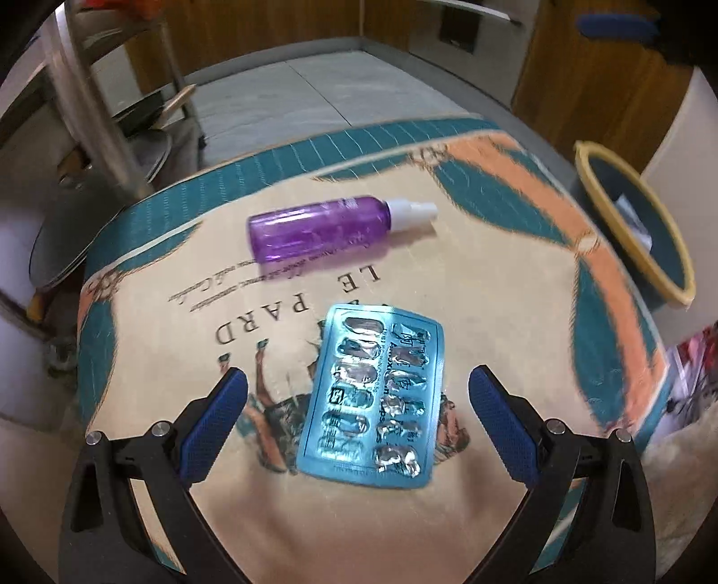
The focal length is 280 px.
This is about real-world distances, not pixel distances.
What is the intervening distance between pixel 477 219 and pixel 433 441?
166 millimetres

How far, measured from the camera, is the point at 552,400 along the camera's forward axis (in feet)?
0.45

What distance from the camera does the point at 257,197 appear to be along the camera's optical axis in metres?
0.21

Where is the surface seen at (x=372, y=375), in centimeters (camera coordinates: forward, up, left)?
(13.9, -4.2, -0.8)

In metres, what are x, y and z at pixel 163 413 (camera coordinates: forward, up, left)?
(0.129, -0.074, 0.120)

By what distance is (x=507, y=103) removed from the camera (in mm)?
574

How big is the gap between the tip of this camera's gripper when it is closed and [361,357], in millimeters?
14

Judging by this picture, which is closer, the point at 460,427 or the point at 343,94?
the point at 460,427

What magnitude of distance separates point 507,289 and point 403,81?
43.10 inches

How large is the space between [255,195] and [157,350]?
14.3 centimetres

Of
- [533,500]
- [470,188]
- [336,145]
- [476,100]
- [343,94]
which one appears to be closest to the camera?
[533,500]

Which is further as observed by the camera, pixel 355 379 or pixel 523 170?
pixel 523 170

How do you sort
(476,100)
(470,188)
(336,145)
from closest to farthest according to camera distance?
(470,188)
(336,145)
(476,100)

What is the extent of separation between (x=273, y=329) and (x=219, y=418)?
80mm

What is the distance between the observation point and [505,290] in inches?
6.78

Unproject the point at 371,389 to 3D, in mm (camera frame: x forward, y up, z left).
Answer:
(135, -48, -8)

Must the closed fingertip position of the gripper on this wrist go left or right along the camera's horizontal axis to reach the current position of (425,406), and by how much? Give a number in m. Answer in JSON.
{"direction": "right", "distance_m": 0.036}

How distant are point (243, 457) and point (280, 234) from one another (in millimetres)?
130

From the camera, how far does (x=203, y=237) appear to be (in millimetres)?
188

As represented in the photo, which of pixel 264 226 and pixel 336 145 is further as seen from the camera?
pixel 336 145

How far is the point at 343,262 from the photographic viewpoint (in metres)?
0.18

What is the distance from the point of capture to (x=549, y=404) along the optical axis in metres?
0.14

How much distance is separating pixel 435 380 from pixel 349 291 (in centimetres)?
7.5

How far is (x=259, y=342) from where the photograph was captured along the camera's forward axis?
0.15 metres

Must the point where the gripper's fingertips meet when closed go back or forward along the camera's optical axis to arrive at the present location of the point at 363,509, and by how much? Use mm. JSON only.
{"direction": "back", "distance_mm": 19}

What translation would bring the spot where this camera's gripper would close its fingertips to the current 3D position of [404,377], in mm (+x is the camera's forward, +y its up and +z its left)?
(8, -8, -26)

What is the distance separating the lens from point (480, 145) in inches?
9.56
